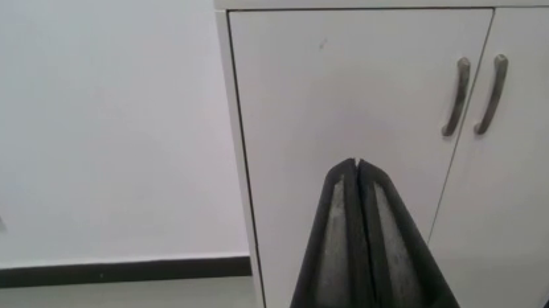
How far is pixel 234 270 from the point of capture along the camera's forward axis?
94.9cm

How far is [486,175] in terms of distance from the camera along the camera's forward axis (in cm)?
46.7

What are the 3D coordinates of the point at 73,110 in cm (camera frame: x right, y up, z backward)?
(-31.0, 6.6, -71.5)

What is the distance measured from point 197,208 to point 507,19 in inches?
24.92

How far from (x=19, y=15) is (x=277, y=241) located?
45.8cm

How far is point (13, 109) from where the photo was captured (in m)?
0.715

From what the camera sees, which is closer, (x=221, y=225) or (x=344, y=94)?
(x=344, y=94)

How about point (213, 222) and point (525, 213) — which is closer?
point (525, 213)

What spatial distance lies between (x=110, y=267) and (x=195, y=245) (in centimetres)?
19.0

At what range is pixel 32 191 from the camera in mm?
816

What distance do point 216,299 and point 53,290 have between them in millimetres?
356

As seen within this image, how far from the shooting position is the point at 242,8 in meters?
0.351

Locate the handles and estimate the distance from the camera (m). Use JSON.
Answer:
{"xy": [461, 95], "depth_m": 0.393}

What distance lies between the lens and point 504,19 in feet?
1.178

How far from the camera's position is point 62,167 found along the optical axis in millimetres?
782

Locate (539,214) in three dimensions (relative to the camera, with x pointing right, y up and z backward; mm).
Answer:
(334, -76, -510)

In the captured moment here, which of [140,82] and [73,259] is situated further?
[73,259]

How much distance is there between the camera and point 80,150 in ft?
2.496
